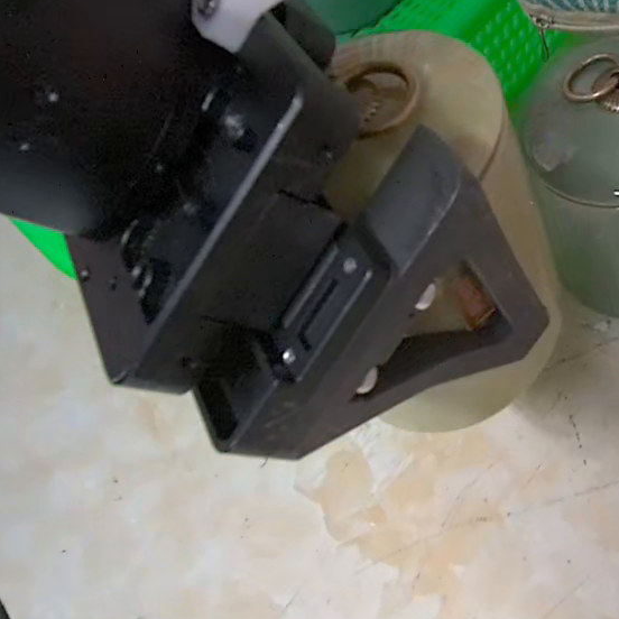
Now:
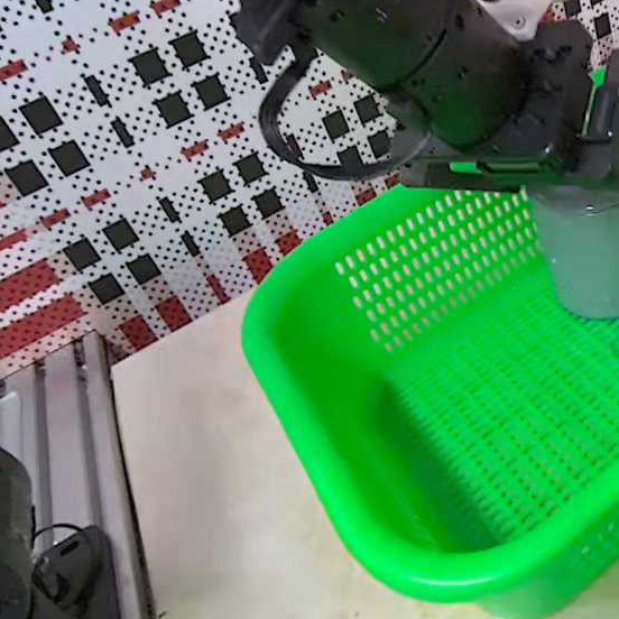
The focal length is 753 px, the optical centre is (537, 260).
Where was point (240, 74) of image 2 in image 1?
out of view
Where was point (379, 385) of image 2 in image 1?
hidden
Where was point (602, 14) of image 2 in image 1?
out of view
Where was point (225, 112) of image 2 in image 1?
out of view
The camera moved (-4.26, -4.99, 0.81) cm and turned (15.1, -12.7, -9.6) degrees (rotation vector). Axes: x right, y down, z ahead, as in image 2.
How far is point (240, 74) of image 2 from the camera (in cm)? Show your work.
Match in image 1: out of view, so can't triangulate
Depth by eye ≈ 58.1 cm
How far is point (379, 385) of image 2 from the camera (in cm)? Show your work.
Match in image 1: hidden, so can't triangulate
Depth by eye ≈ 48.4 cm
